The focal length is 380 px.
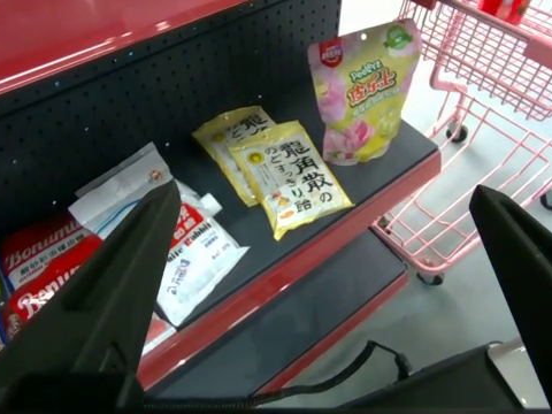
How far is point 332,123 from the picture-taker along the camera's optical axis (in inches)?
21.78

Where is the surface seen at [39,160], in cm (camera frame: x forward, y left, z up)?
(53.0, 31.9, 6.3)

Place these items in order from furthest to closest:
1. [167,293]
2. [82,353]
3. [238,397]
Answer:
[238,397]
[167,293]
[82,353]

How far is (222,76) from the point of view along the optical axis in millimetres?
622

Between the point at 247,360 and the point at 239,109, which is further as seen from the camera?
the point at 247,360

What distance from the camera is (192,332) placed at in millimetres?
492

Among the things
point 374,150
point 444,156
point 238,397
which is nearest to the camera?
point 374,150

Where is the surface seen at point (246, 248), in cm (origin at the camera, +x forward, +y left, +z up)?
(53.1, 4.0, -5.9)

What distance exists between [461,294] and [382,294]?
9.41 inches

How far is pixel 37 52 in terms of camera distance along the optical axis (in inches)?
6.22

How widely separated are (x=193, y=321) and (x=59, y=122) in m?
0.315

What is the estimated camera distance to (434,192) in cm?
114.6

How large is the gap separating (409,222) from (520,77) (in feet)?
2.002

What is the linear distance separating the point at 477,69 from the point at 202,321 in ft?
1.781

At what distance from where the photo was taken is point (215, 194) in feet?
1.932

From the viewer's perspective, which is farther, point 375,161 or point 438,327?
point 438,327

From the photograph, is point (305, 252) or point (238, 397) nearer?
point (305, 252)

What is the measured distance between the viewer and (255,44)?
2.033 feet

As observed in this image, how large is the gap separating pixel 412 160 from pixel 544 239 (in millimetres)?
559

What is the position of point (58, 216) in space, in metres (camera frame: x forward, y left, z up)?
(0.579, 0.322, -0.015)

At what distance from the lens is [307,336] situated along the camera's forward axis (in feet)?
2.847

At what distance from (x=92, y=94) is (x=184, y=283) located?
0.912 feet

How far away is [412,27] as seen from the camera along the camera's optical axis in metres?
0.518
